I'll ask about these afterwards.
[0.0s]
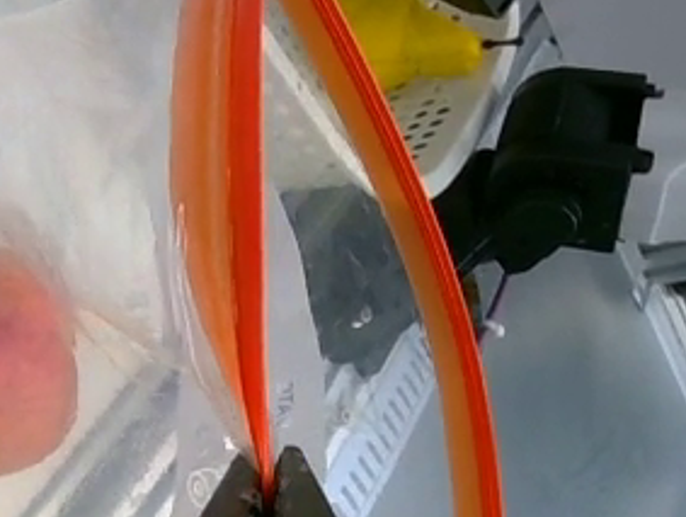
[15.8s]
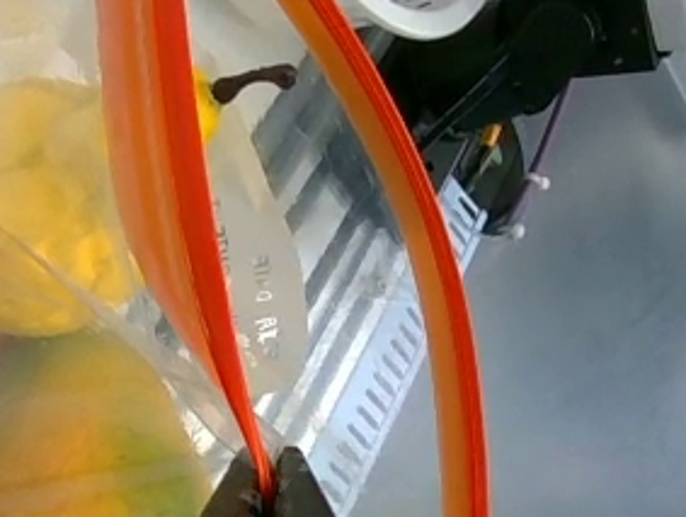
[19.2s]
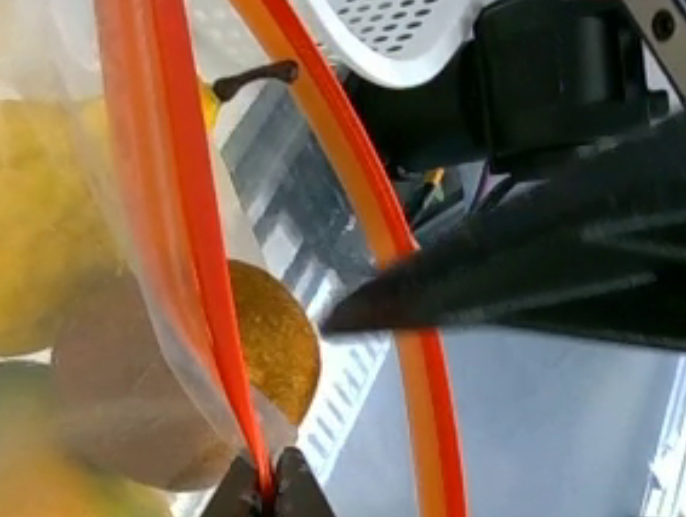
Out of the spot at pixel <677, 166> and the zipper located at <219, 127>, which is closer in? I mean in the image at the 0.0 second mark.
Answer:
the zipper located at <219, 127>
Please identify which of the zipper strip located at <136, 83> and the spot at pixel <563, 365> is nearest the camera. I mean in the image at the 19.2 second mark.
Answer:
the zipper strip located at <136, 83>
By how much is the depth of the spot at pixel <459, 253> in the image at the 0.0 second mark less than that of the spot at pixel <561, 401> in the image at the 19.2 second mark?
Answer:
0.186 m
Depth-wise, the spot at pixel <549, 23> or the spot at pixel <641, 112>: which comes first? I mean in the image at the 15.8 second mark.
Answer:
the spot at pixel <549, 23>
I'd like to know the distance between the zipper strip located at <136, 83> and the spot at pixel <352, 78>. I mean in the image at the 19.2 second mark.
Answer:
0.384 m
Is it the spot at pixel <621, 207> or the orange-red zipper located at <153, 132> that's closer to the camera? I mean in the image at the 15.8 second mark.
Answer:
the orange-red zipper located at <153, 132>
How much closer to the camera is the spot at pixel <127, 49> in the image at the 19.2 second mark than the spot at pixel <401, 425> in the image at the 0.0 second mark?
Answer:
0.391 m
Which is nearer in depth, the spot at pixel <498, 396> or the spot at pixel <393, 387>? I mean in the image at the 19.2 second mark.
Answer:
the spot at pixel <393, 387>
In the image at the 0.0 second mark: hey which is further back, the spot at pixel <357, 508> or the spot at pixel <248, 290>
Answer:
the spot at pixel <357, 508>
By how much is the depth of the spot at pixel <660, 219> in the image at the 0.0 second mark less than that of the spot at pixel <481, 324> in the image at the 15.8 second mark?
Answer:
0.089 m
